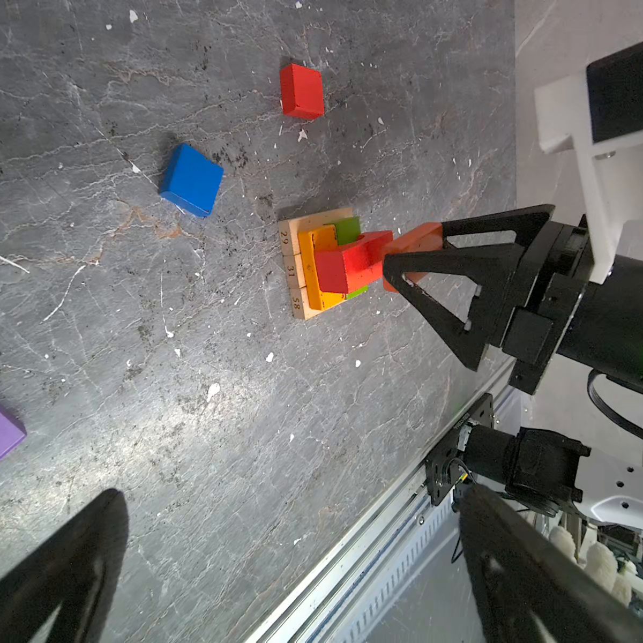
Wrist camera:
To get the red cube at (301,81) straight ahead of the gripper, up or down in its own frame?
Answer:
Up.
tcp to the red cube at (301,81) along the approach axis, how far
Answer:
0.245 m.
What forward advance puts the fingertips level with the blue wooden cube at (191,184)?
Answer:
0.162 m.
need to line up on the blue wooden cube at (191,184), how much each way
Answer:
0.060 m to the left / 0.051 m up.
